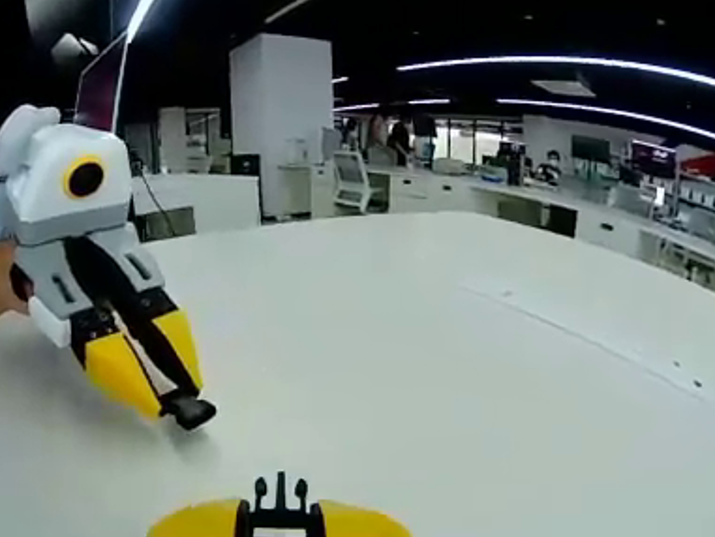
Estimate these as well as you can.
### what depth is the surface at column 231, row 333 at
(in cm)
29.6 centimetres

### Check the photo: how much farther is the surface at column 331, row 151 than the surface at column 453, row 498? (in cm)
391.9 centimetres

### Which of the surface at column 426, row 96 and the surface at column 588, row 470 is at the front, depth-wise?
the surface at column 588, row 470

